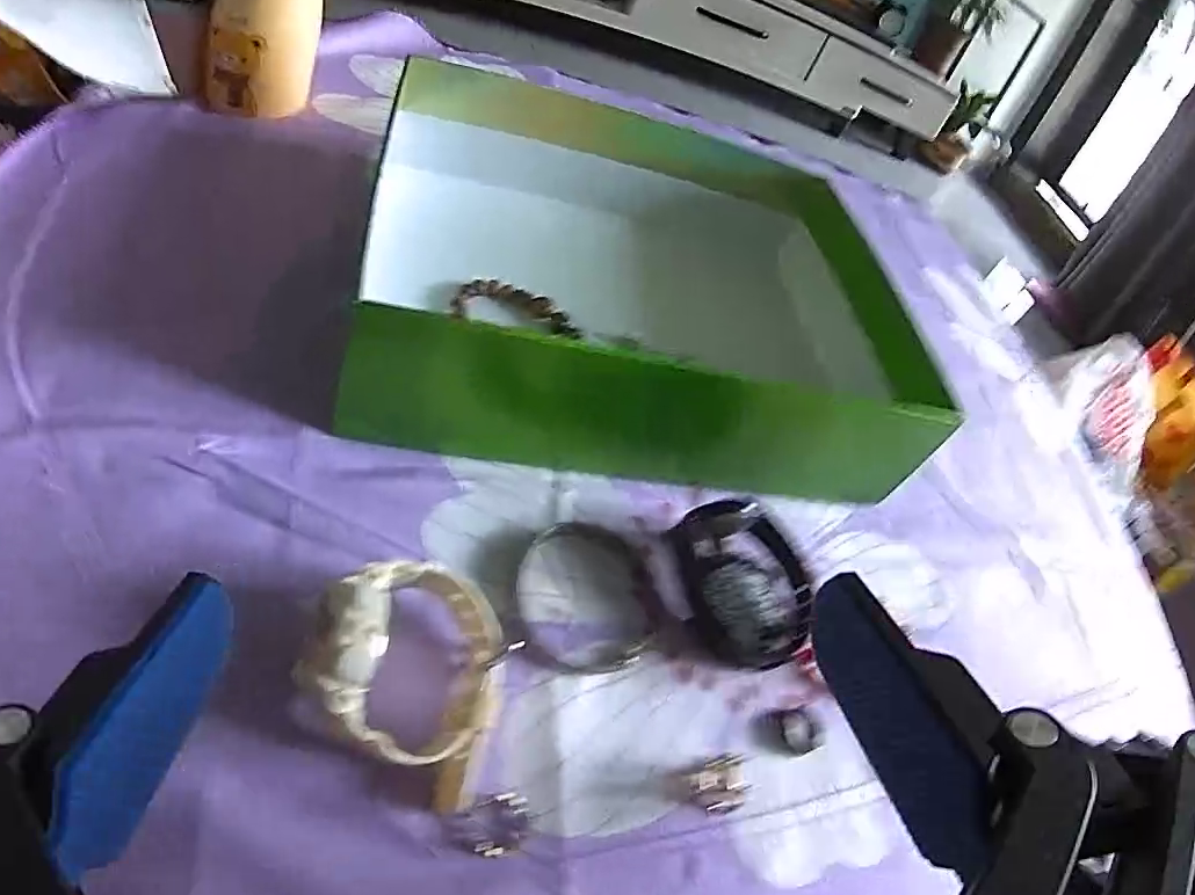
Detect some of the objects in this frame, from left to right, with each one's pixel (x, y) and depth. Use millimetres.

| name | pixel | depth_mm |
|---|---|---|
| ring | [352, 641] | 182 |
| ring | [499, 824] | 191 |
| ring | [549, 317] | 350 |
| ring | [612, 656] | 243 |
| ring | [719, 785] | 207 |
| green open box | [746, 335] | 398 |
| black wristwatch | [746, 618] | 270 |

